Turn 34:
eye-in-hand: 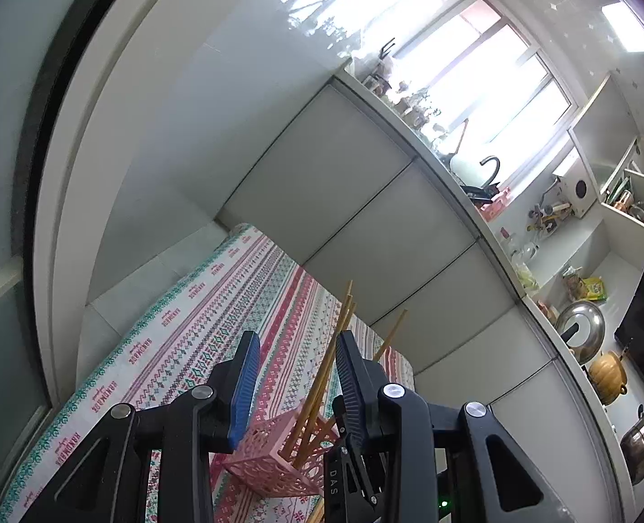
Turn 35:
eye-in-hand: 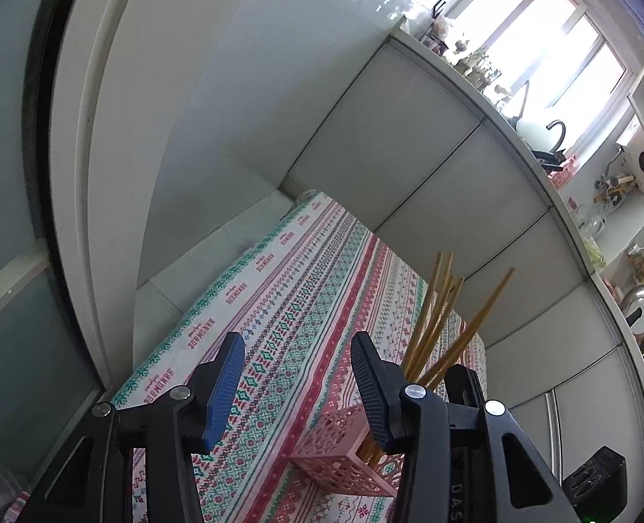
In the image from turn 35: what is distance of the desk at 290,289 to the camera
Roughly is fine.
37 cm
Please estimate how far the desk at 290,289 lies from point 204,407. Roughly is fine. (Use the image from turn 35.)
30 cm
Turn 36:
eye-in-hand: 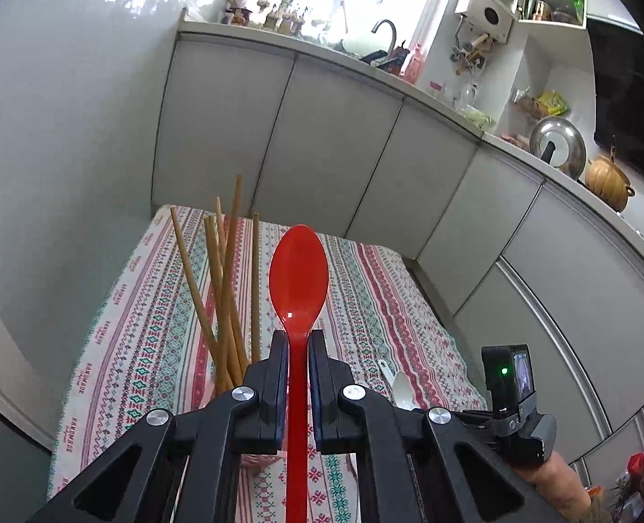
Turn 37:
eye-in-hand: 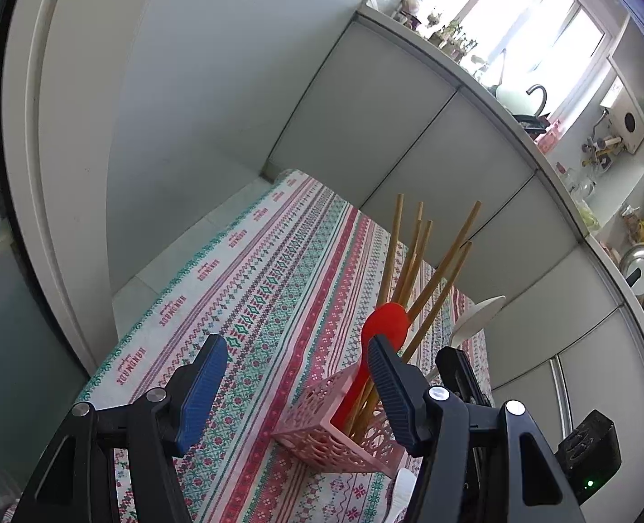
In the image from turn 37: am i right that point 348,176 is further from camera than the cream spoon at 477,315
yes
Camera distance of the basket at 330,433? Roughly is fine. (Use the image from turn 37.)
16 cm
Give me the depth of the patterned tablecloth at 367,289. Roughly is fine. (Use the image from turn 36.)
55 cm
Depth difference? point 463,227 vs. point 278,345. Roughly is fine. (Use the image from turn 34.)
53 cm
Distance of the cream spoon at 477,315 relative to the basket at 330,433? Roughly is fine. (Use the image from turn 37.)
13 cm
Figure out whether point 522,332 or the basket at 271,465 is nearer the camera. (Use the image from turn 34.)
the basket at 271,465
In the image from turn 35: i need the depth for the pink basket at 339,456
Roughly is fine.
17 cm
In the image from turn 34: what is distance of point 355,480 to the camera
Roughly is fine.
16 cm
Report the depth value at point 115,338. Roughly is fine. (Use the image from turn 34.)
50 cm
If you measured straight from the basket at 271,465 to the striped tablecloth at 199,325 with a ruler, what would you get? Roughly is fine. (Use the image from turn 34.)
22 cm
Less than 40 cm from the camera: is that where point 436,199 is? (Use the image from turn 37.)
no
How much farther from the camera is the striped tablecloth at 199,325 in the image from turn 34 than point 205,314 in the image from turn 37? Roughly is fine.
8 cm
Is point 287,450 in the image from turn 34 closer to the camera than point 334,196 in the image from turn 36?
yes
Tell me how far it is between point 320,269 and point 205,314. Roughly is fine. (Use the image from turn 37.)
20 cm
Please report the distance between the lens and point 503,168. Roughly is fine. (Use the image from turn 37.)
78 cm
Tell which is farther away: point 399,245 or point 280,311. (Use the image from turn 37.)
point 399,245
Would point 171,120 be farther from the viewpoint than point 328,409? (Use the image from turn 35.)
no
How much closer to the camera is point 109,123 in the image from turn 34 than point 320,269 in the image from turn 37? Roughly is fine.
32 cm
